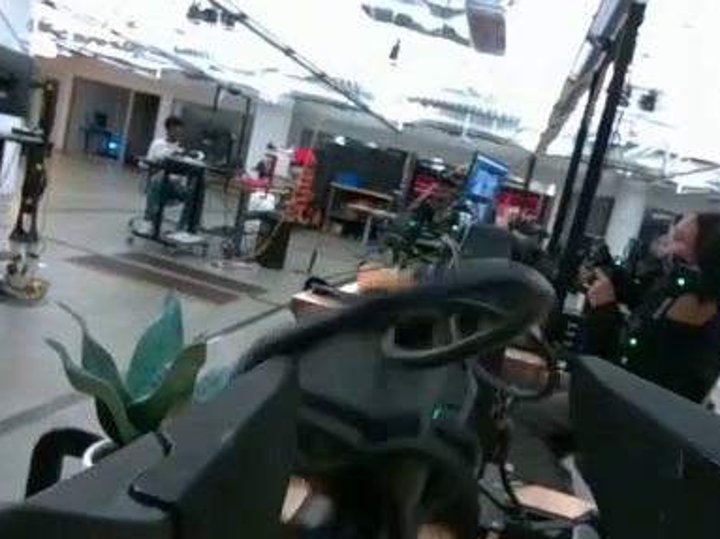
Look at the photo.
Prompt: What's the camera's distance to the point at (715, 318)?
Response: The depth is 1713 millimetres.

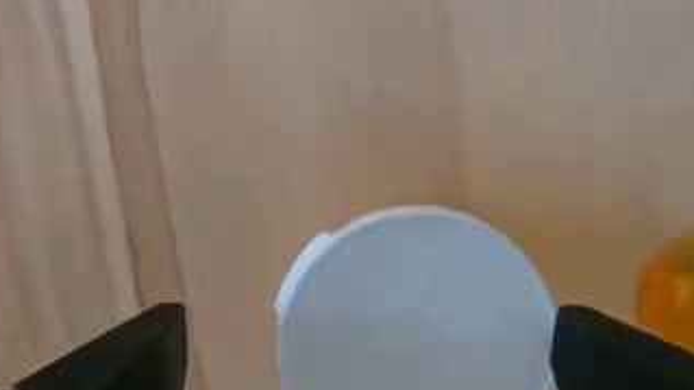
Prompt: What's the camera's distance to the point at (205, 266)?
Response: The depth is 184 millimetres.

